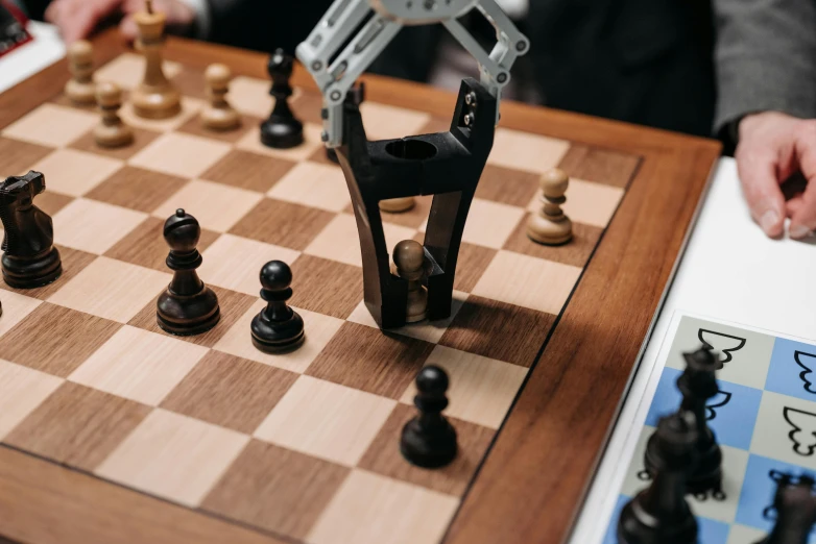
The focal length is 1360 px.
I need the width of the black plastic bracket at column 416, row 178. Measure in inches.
2.7 inches

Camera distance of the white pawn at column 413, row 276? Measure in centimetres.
76.3 centimetres

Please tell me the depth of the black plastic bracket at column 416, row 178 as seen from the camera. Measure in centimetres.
72.4 centimetres

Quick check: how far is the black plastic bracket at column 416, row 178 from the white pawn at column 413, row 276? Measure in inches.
2.6 inches

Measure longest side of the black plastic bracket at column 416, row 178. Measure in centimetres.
13.9 centimetres

